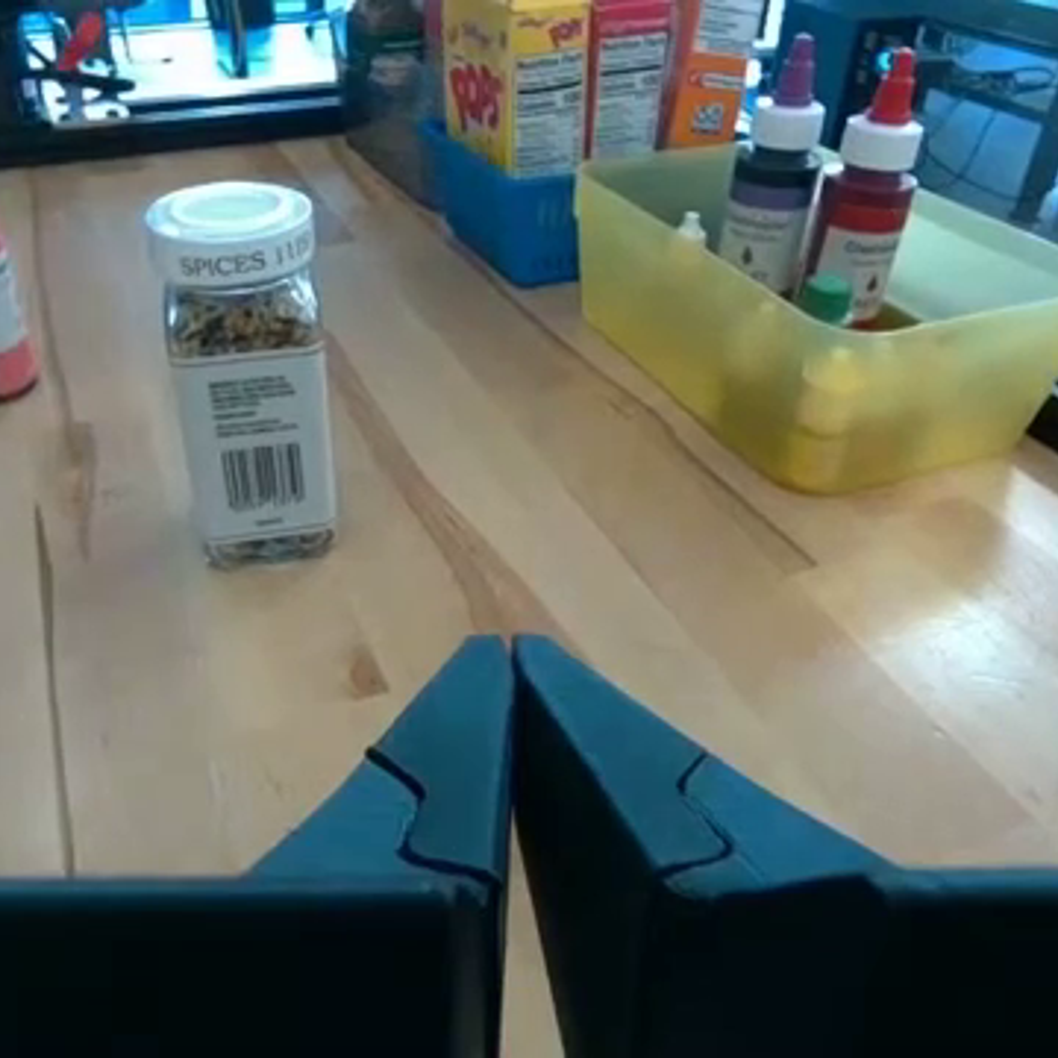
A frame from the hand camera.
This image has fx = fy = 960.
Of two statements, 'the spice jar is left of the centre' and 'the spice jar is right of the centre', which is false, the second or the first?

The second

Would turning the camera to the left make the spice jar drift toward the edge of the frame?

No

